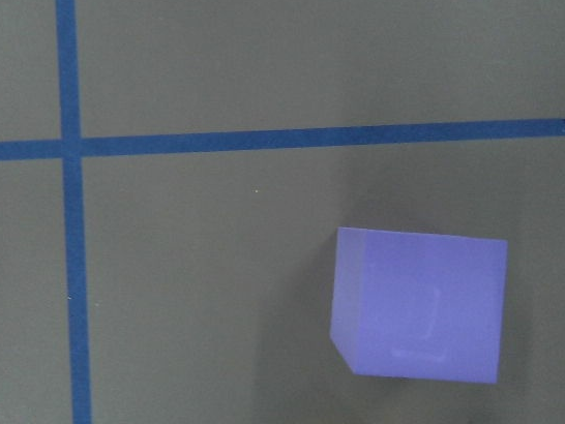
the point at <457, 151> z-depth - 276 mm
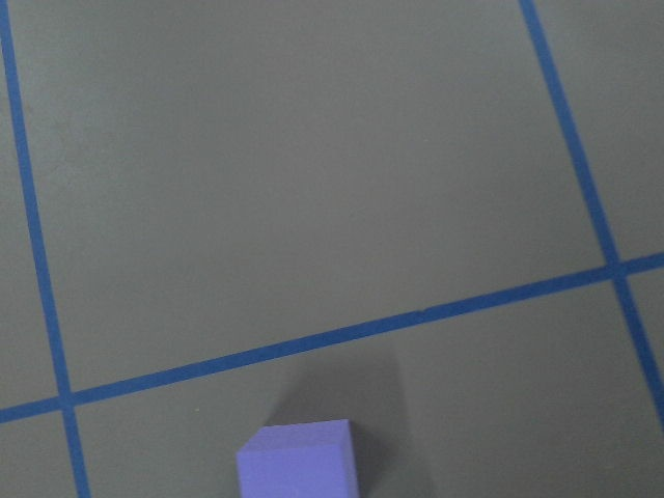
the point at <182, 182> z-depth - 366 mm
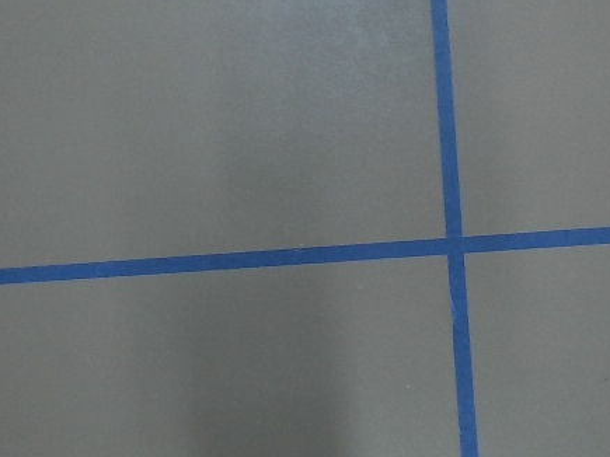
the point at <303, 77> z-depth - 411 mm
